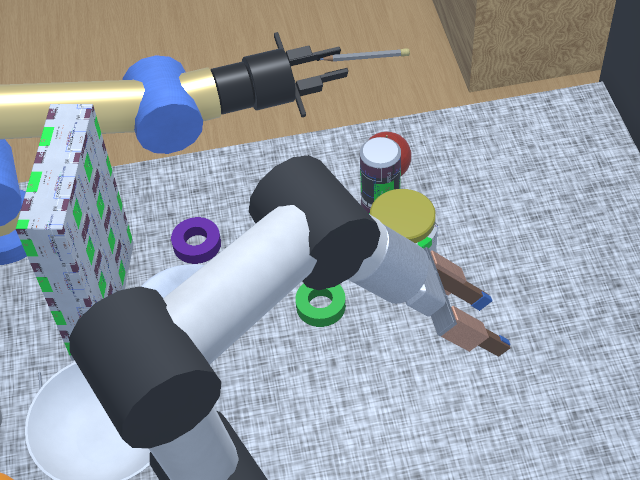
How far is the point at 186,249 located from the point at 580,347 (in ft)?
1.73

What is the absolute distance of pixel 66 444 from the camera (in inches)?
51.23

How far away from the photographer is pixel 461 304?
140.6 cm

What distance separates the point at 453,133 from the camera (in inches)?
62.62

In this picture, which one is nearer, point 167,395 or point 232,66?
point 167,395

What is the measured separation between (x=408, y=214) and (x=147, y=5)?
5.963ft

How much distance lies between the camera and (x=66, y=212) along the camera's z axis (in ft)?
3.88

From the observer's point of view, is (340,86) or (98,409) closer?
(98,409)

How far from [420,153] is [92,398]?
0.58m

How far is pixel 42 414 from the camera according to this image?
130.0 centimetres

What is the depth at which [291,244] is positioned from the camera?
995 mm

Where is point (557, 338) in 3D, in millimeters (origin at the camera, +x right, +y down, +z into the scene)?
(298, 123, 1368)

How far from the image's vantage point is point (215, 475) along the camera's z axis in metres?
1.03

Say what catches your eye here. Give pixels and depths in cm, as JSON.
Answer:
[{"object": "box", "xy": [74, 217], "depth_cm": 121.1}, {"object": "can", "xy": [379, 169], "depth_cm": 138.6}]

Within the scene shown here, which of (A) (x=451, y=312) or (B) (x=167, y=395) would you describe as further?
(A) (x=451, y=312)

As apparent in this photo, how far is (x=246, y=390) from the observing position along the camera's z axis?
1.34m

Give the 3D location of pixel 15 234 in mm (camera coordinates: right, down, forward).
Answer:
(-409, -7, 1466)

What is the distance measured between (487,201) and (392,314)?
0.23 m
